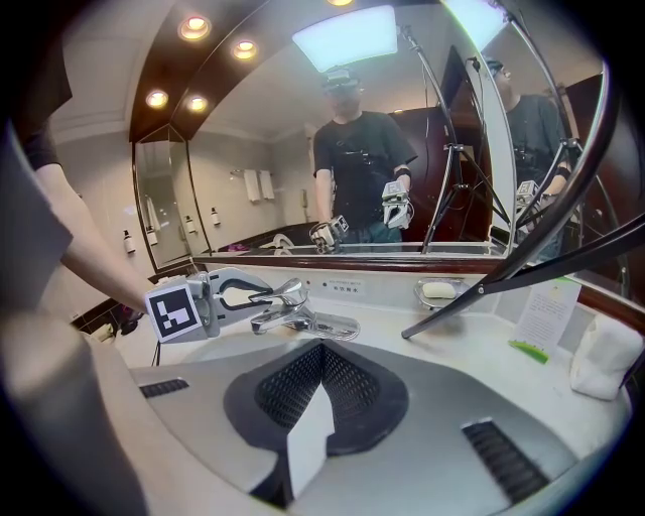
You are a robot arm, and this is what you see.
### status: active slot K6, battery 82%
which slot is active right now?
the active slot is K6.

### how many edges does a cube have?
twelve edges

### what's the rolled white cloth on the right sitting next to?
a small standing card

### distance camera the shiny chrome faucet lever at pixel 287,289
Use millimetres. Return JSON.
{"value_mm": 301}

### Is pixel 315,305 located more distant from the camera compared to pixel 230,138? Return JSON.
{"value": false}

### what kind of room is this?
bathroom

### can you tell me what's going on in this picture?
a gripper with a black and white marker on it is reaching toward a chrome faucet, with a person reflected in the big mirror behind.

